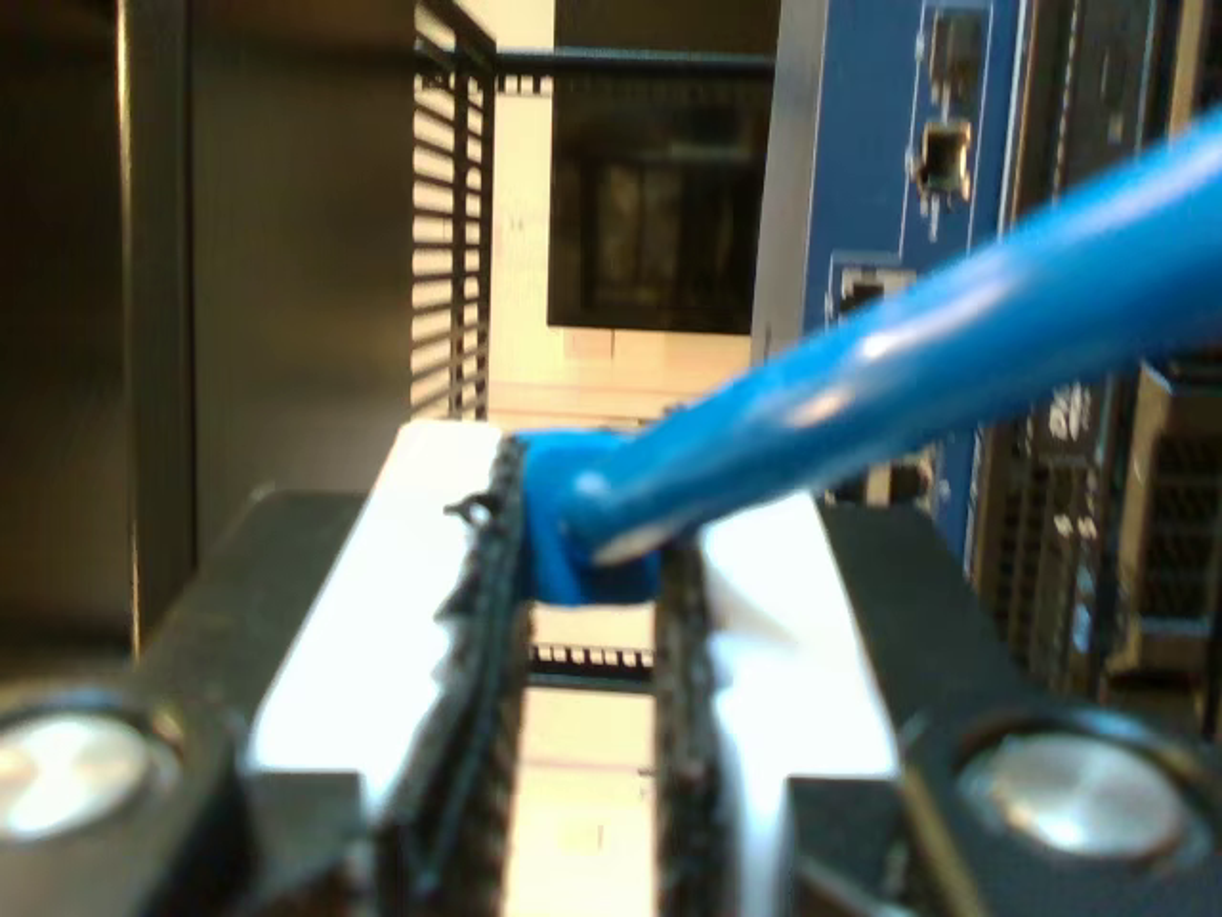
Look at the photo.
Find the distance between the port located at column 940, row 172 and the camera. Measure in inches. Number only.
10.7
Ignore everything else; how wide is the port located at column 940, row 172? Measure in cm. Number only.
1.1
